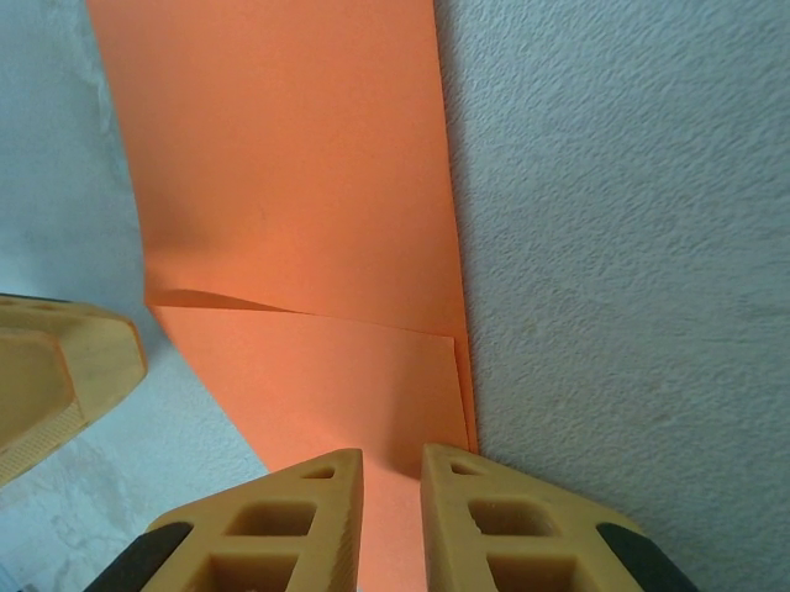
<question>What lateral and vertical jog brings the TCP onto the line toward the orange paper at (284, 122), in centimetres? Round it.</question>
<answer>Jog 2 centimeters left and 6 centimeters up.</answer>
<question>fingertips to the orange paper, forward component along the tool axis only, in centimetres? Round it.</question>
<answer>It's 3 centimeters.</answer>
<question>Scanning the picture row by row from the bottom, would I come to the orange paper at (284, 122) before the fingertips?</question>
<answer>No.</answer>
